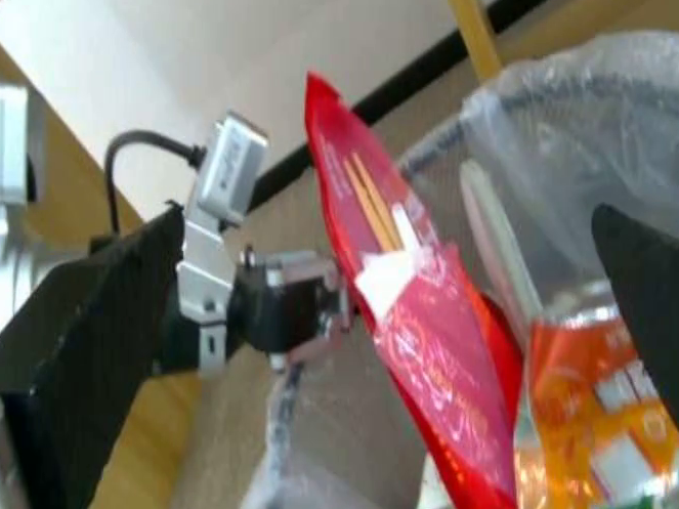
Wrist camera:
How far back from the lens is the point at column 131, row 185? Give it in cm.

121.6 cm

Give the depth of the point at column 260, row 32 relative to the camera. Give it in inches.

39.4 in

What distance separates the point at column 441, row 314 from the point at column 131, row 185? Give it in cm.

114.9 cm

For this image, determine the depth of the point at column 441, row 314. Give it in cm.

21.6 cm

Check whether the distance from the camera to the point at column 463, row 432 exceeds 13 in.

no

